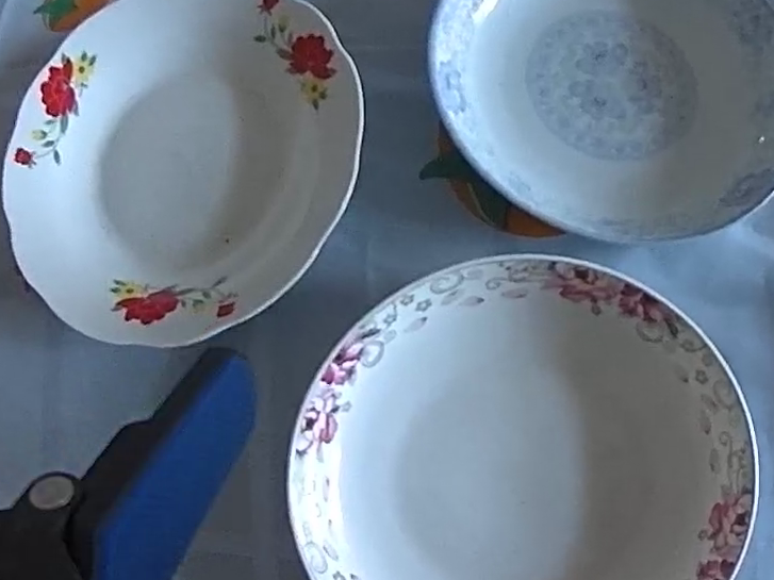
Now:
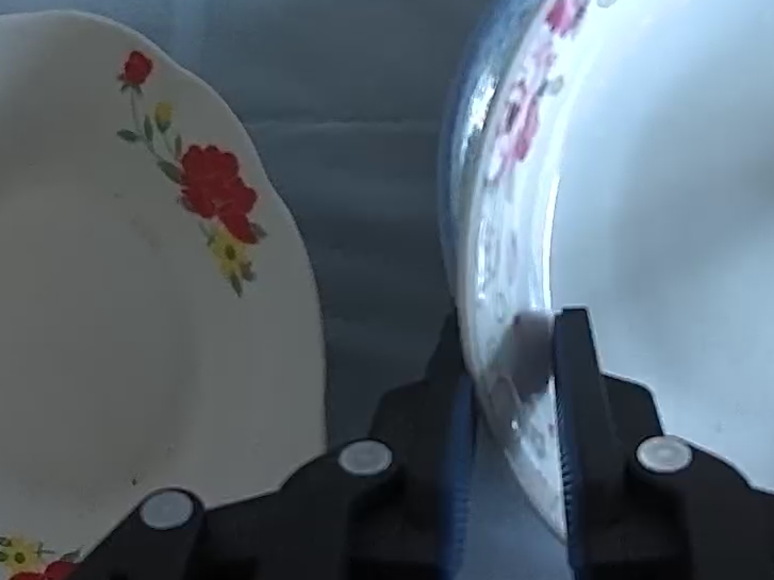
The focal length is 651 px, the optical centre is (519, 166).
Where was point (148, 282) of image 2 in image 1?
[258, 123]
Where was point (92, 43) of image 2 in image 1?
out of view
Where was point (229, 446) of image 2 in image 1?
[295, 201]
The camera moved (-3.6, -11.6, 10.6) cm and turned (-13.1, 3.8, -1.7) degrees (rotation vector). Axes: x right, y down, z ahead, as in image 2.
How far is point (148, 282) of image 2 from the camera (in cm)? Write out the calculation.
Same point in image 1: (258, 123)
Lens distortion: too large to triangulate
Depth ≈ 15.2 cm
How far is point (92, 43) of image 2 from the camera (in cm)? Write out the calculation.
Same point in image 1: out of view, so can't triangulate
Depth ≈ 13.7 cm
